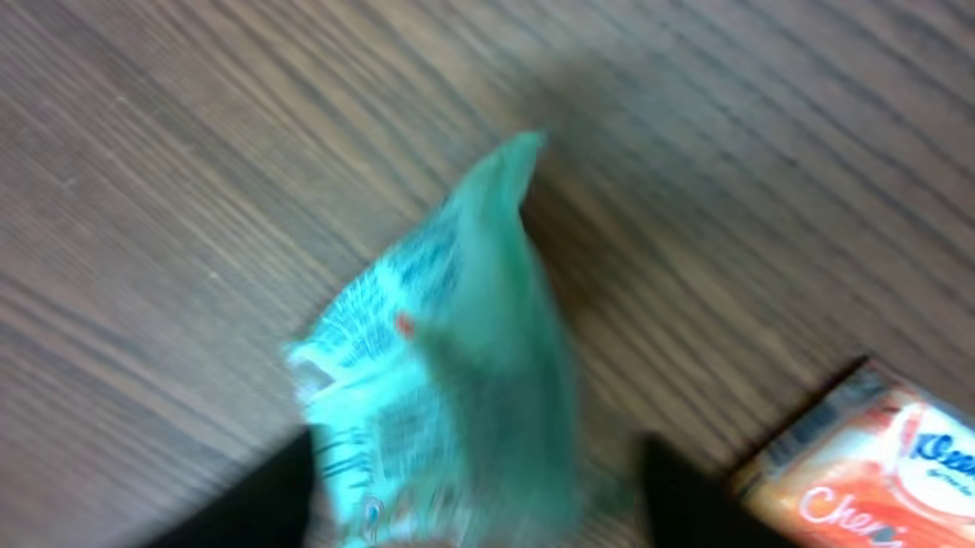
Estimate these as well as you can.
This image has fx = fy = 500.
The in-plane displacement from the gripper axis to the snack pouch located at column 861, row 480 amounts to 12 cm right and 6 cm down.
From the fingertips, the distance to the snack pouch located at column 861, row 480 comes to 14 cm.
